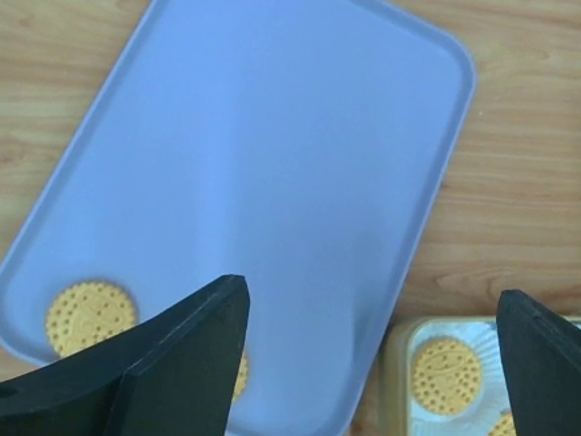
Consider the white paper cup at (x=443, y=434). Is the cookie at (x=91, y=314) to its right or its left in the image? left
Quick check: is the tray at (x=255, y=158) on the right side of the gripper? no
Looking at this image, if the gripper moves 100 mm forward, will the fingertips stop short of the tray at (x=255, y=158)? yes
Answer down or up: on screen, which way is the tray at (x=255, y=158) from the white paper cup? up
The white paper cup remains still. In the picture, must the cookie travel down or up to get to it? down
